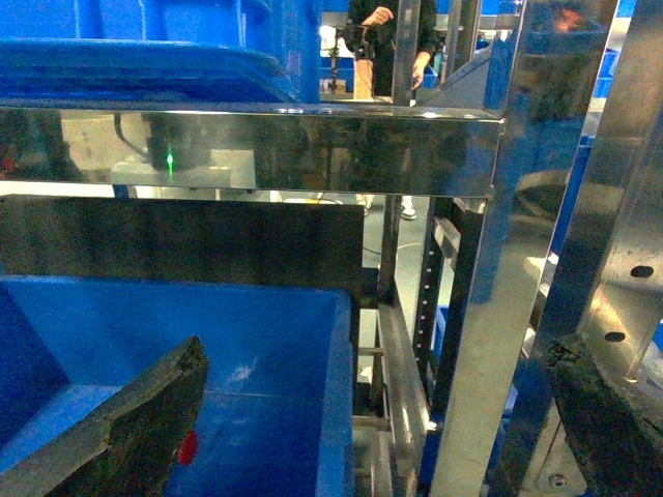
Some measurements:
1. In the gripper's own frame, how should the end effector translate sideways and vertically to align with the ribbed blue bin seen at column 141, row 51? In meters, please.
0.088 meters left; 0.058 meters up
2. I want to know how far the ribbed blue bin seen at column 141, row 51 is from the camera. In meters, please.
Around 0.164 meters
